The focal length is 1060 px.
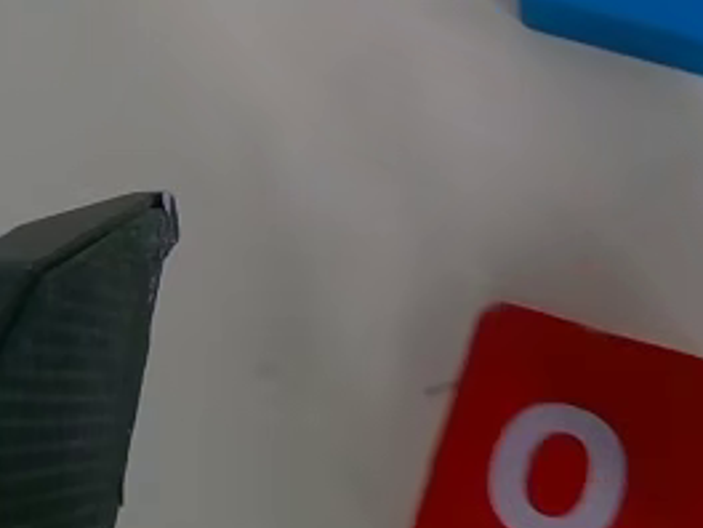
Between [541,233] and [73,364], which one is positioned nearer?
[73,364]

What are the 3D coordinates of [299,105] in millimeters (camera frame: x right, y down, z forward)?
(-7, -22, 143)

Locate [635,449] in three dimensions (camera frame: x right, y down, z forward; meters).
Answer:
(0.031, 0.020, 0.113)

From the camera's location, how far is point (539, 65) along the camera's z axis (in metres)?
0.14

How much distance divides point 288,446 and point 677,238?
0.05 metres

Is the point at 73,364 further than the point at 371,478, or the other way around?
the point at 371,478

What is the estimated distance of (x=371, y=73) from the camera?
142 mm

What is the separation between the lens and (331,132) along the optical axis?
14.1 cm

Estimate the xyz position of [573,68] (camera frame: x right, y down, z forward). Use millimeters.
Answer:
(30, -26, 138)

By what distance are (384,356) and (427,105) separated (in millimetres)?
34

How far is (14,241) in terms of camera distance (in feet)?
0.29

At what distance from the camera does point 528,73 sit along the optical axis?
0.14 m

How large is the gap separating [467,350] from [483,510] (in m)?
0.02

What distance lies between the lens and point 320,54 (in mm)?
144

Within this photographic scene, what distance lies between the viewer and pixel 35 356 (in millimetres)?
77

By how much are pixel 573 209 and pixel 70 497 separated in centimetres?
7.3

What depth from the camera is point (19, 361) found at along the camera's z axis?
7.4 cm

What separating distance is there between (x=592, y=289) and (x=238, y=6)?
6.4 centimetres

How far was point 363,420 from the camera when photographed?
0.418ft
